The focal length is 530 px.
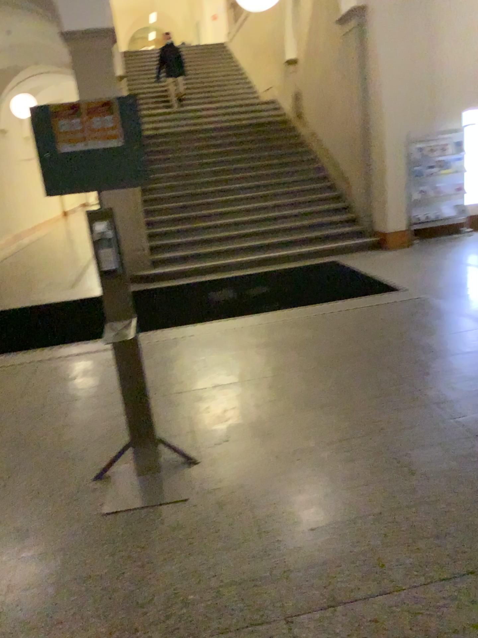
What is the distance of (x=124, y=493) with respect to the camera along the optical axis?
2.50 m

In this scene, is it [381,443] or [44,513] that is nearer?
[44,513]

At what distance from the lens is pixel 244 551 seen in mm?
2061

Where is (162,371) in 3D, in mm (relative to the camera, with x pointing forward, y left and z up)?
(3938, 568, -443)

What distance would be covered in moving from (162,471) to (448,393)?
1.72 metres

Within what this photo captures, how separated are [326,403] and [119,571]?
5.17 feet

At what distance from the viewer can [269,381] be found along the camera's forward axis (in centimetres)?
358

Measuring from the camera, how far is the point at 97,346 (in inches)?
185

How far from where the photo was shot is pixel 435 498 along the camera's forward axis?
2221mm

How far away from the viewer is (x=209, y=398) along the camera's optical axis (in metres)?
3.41

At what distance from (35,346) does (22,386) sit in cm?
93

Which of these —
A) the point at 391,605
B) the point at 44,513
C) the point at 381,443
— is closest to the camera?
the point at 391,605

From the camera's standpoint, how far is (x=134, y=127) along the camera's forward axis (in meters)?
2.47

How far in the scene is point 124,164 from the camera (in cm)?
246

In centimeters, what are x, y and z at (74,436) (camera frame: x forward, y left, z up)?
(313, 97, -74)

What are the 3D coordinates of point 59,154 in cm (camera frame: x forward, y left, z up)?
(244, 83, 73)

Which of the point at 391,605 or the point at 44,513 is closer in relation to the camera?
the point at 391,605

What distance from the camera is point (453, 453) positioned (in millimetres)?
2523

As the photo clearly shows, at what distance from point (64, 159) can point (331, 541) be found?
202 centimetres

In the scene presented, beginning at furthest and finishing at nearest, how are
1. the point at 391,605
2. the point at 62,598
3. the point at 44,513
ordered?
the point at 44,513 → the point at 62,598 → the point at 391,605

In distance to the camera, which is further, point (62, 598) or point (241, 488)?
point (241, 488)

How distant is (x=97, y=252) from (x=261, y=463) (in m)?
1.30

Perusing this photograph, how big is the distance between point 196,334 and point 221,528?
8.55ft
